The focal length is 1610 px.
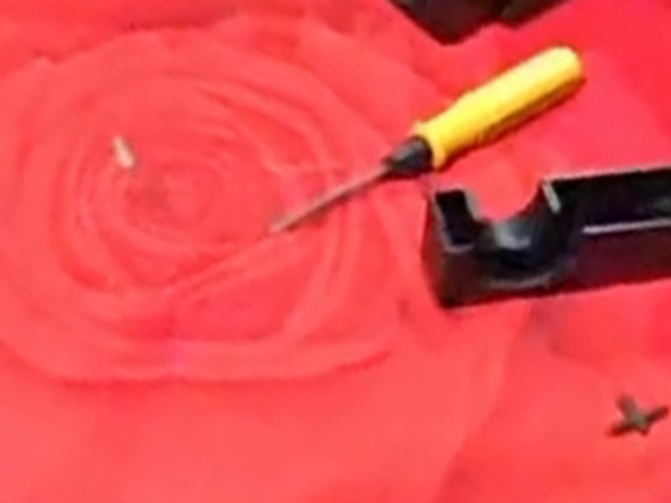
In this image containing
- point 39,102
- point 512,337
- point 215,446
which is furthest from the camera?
point 39,102

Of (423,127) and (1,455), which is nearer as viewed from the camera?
(1,455)

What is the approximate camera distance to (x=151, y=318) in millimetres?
468

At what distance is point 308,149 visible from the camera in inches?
20.62

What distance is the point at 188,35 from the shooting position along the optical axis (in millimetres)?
554

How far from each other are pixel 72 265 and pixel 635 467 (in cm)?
17.5

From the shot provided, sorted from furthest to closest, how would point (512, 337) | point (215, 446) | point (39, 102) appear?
1. point (39, 102)
2. point (512, 337)
3. point (215, 446)

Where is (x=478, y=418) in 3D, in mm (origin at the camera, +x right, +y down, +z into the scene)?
(40, 47, 455)

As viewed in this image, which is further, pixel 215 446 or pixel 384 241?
pixel 384 241

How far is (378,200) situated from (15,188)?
113 millimetres

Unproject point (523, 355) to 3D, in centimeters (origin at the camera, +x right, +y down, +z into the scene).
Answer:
(5.5, 3.1, 47.7)

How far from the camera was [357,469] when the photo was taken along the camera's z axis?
1.429ft

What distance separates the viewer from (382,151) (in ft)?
1.712

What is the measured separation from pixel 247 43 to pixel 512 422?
17.3cm

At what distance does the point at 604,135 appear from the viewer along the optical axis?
54.5cm

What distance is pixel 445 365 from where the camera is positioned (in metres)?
0.468

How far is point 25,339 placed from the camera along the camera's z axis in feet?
1.521

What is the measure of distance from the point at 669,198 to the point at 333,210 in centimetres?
10.5

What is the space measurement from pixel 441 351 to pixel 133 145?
0.123 meters

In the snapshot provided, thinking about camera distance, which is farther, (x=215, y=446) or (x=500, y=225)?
(x=500, y=225)

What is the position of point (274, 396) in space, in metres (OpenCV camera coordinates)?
(-0.017, 0.040, 0.451)

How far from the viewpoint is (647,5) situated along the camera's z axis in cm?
57.6

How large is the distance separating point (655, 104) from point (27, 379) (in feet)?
0.787
